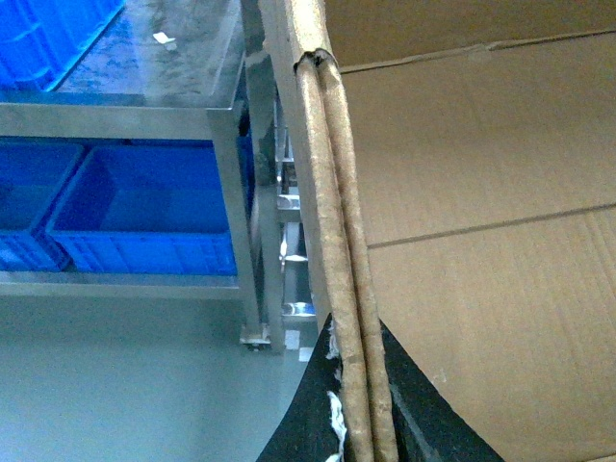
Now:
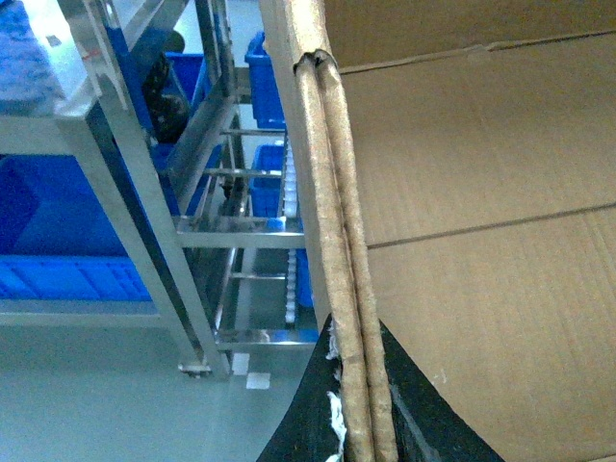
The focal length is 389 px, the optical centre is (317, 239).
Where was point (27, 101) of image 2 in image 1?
[171, 96]
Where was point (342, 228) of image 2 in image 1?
moved
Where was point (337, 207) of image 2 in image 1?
moved
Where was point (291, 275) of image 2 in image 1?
hidden
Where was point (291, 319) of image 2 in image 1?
hidden
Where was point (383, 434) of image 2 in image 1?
on the gripper
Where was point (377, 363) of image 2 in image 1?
on the gripper
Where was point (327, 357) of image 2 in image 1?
on the gripper
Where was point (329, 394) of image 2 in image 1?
on the gripper
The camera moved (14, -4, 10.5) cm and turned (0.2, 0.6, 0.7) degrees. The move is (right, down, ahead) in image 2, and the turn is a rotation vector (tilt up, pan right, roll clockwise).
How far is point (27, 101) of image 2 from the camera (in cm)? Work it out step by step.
Same point in image 1: (171, 96)
Lens distortion: small
Corrected for the turn = (171, 96) rotated by (-0.2, -0.6, -0.7) degrees = (165, 99)
Shift in x = 165 - 27 = 138 px
Pixels from centre = 165 - 317 = -152 px
Depth = (focal length · move right - pixels from centre · move ahead) / shift = (389 · 14 - (-152) · 10.5) / 138 = (5446 - (-1596)) / 138 = 7042 / 138 = 51.0 cm
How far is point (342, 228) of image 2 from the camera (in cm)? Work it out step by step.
Same point in image 1: it moved, so can't triangulate
Estimated depth ≈ 7.1 cm
